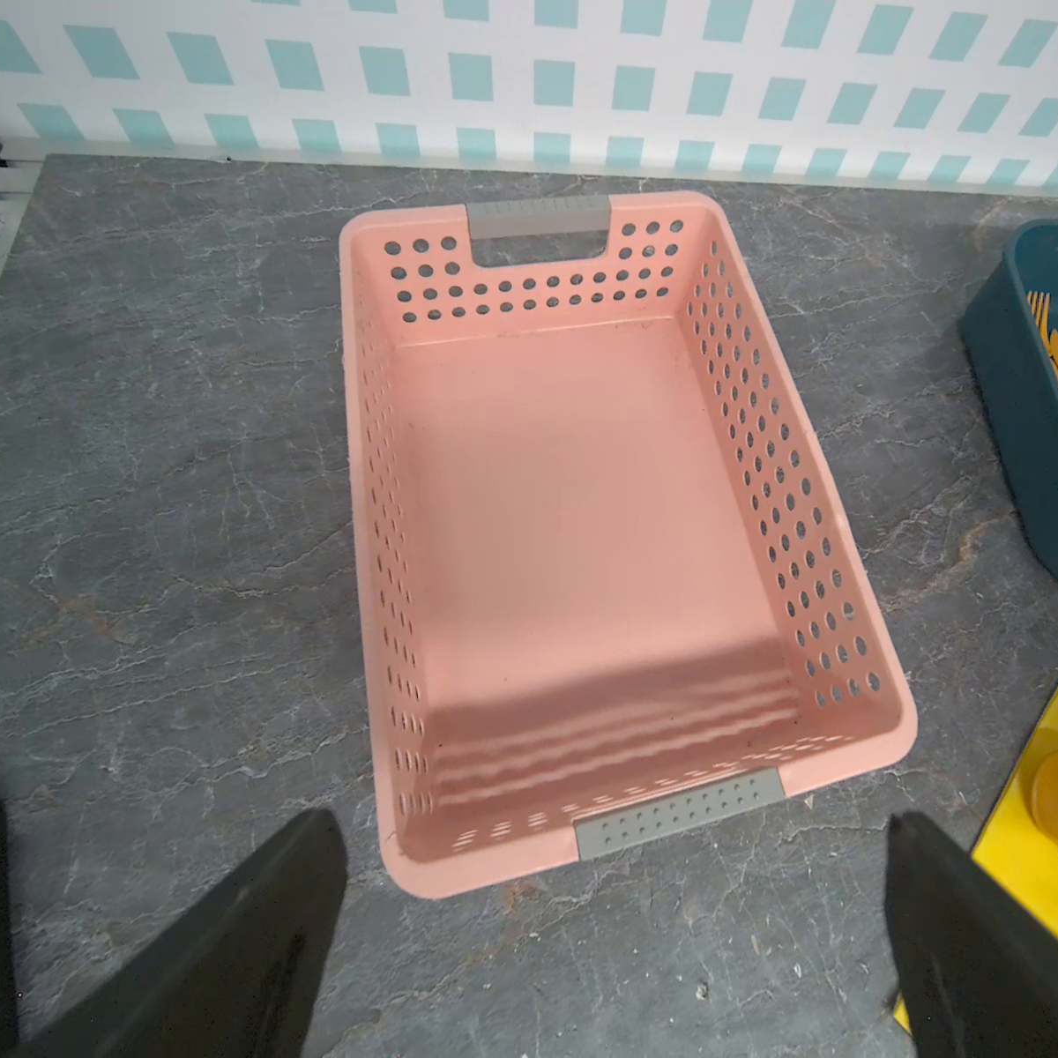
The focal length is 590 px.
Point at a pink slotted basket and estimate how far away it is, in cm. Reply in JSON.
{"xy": [630, 663], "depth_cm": 31.6}
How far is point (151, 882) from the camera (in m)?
0.256
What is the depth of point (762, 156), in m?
0.512
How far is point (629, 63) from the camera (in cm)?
43.6
